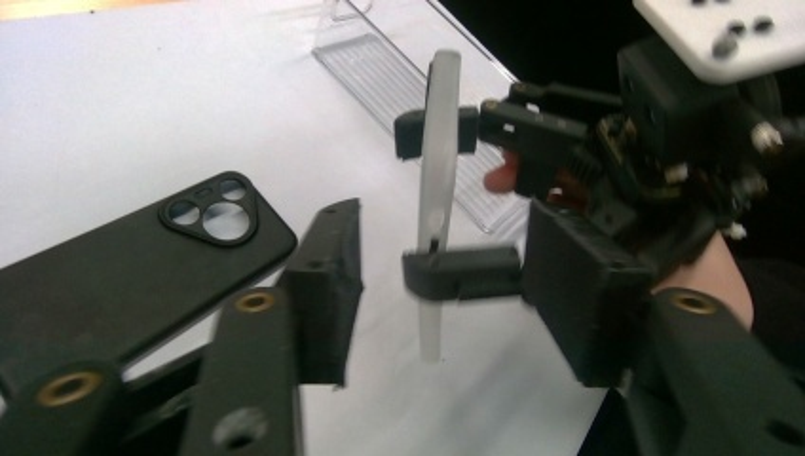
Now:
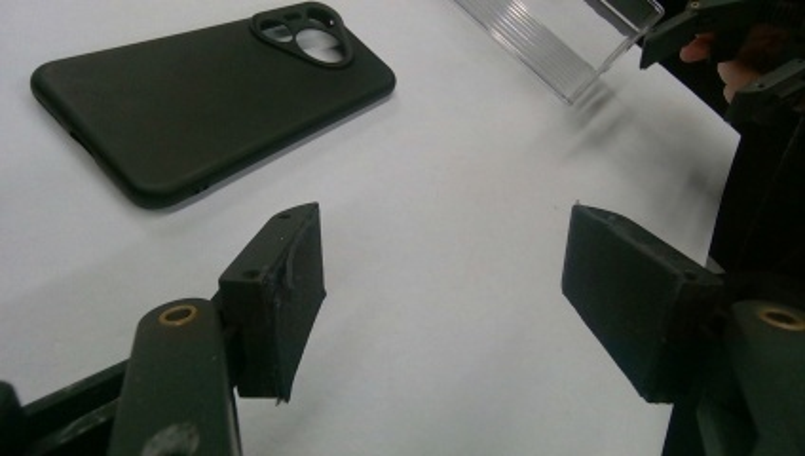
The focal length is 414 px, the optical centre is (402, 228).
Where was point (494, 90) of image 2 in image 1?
[408, 230]
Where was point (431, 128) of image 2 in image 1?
hidden
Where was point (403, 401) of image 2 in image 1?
out of view
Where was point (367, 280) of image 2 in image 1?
out of view
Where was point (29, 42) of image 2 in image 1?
out of view
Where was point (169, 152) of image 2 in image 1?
[56, 365]
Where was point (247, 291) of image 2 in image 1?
on the gripper
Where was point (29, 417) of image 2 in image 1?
on the gripper
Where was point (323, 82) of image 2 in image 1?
[221, 262]
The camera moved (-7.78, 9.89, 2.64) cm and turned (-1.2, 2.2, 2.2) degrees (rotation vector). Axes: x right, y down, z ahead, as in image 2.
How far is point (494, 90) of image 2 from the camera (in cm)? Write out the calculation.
Same point in image 1: (408, 230)
Lens distortion: small
With the camera's turn undone = (408, 230) rotated by (1.2, -2.2, -2.2) degrees = (392, 221)
Parallax in y = 221 − 90 = 131 px
Pixels from centre = 221 − 228 = -7 px
Depth = (focal length × move down − pixels from centre × move ahead) ÷ parallax = (414 × 9.89 − (-7) × 2.64) ÷ 131 = (4094.46 − (-18.48)) ÷ 131 = 4112.94 ÷ 131 = 31.4 cm
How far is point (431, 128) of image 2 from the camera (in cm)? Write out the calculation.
Same point in image 1: hidden, so can't triangulate
Depth by eye ≈ 25.8 cm
